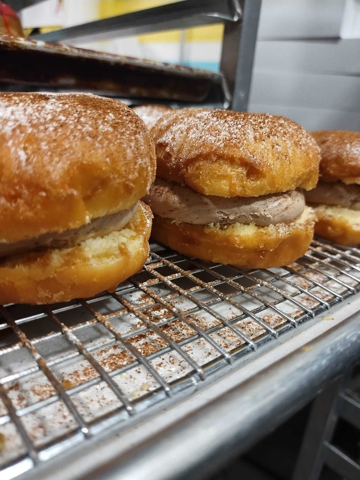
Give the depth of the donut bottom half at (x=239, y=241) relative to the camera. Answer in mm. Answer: 285 mm
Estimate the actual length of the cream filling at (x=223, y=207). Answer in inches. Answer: 3.4 in
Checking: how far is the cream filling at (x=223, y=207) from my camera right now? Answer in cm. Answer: 28.5 cm
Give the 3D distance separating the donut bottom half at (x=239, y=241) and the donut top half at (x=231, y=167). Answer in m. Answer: 0.040 m
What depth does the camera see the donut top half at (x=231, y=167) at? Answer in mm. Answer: 274 mm
